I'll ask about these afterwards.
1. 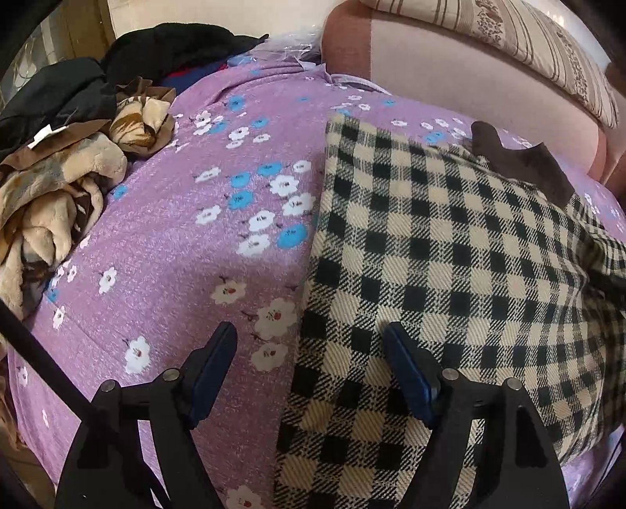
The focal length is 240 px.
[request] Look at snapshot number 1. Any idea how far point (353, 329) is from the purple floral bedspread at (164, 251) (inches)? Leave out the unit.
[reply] 5.9
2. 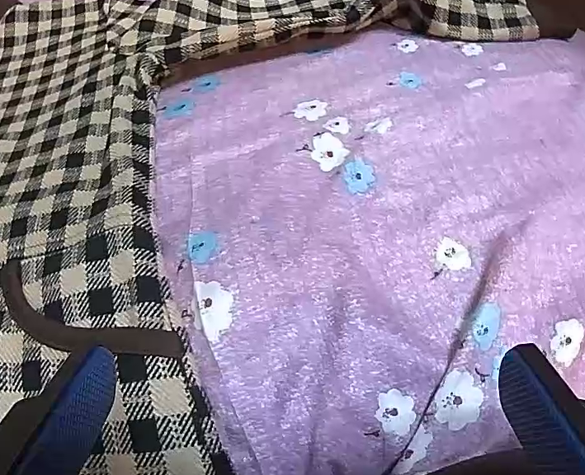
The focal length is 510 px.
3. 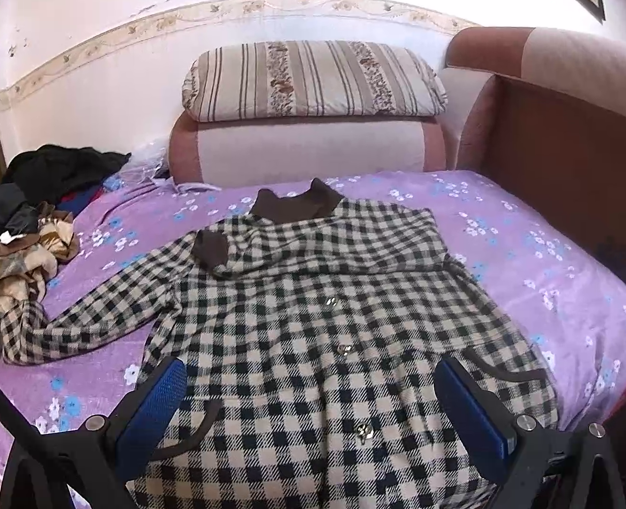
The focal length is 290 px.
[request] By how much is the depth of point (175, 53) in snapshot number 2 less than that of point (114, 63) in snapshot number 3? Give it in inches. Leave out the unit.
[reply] 13.7
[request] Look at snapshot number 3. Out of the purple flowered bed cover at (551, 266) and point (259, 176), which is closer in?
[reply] purple flowered bed cover at (551, 266)
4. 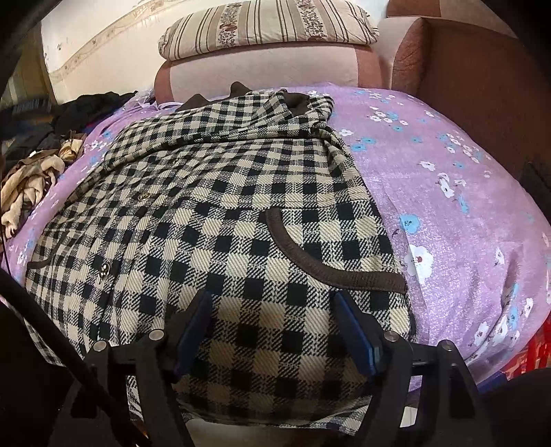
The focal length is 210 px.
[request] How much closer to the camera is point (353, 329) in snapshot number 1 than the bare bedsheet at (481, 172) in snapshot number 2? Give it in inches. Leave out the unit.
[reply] 6.3
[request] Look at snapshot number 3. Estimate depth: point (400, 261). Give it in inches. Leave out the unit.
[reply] 15.9
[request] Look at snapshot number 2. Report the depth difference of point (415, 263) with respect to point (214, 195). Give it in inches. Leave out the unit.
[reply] -1.4
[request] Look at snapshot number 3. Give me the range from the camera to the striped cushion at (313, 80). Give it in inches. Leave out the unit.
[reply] 26.8
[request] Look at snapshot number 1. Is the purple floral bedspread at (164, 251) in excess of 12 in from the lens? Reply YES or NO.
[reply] NO
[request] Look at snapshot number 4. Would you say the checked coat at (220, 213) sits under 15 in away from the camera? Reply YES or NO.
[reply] YES
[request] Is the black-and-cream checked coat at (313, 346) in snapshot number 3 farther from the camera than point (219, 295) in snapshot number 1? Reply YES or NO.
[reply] YES
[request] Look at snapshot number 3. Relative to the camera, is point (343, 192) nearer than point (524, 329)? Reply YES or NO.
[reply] NO
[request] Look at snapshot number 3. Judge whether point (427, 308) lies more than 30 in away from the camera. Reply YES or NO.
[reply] NO
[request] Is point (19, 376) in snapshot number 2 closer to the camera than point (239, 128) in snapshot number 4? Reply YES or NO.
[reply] YES
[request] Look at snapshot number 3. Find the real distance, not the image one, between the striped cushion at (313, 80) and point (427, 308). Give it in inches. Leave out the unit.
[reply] 25.6
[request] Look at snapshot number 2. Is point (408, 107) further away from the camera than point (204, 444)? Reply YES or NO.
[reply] YES
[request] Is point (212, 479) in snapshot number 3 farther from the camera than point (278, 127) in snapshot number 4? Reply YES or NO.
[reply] NO
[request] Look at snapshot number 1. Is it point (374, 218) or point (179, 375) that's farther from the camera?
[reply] point (374, 218)
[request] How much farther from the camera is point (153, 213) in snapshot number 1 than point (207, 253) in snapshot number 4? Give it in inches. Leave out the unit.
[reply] 1.8
